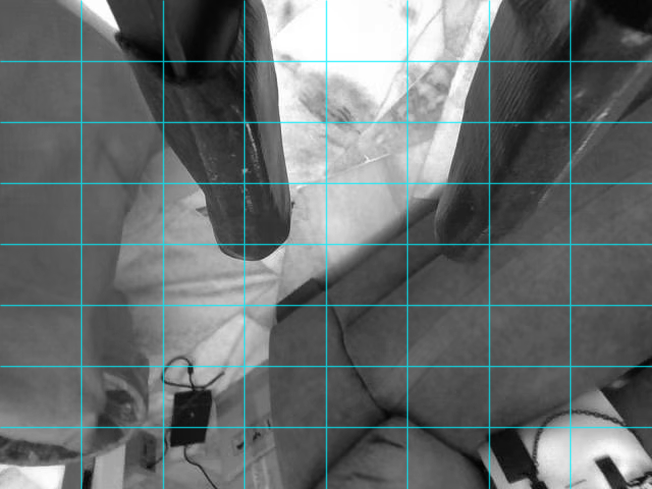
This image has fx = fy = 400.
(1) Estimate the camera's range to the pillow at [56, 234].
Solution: 41.4 centimetres
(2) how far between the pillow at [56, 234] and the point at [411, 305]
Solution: 56.1 centimetres
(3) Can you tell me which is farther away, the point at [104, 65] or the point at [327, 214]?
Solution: The point at [327, 214]
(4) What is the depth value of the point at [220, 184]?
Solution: 6.5 centimetres
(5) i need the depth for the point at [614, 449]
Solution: 74.5 centimetres
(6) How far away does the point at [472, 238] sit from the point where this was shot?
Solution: 8.6 centimetres
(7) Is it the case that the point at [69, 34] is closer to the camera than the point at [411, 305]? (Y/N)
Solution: Y
